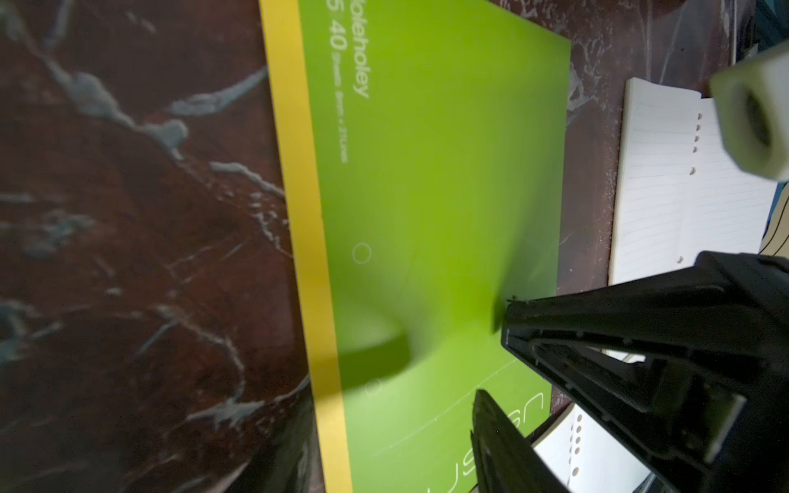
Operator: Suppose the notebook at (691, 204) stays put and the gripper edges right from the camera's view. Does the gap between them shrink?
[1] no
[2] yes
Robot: 2
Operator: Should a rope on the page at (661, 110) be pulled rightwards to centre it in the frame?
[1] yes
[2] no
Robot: 2
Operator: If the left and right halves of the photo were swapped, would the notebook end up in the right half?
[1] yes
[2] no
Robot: 2
